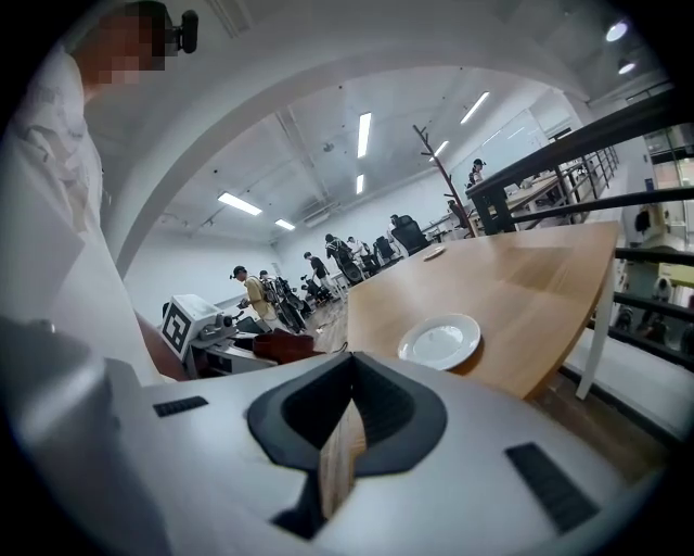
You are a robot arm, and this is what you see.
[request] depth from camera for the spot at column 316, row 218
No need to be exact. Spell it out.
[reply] five hundred thirteen centimetres
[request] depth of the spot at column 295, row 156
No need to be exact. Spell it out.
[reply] two hundred eighty-five centimetres
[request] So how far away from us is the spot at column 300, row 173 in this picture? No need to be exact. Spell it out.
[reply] three hundred forty-one centimetres
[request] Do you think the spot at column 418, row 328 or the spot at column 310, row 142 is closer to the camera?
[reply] the spot at column 418, row 328
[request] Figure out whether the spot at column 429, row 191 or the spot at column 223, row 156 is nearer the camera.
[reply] the spot at column 223, row 156
